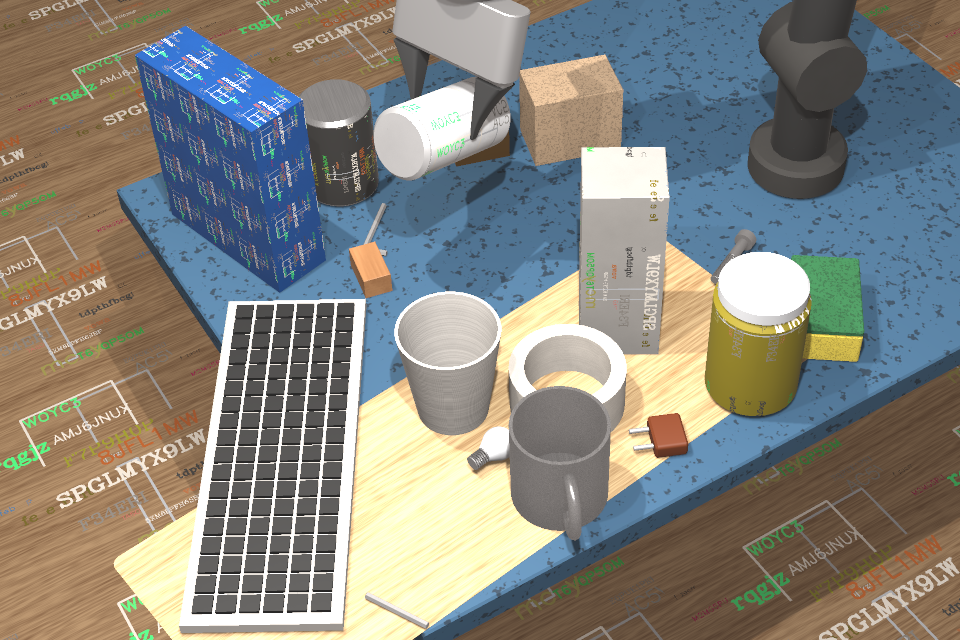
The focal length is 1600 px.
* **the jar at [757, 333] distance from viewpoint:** 1.32 m
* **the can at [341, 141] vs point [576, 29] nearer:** the can at [341, 141]
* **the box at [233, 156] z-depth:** 1.44 m
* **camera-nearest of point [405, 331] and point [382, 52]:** point [405, 331]
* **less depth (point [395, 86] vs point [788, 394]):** point [788, 394]
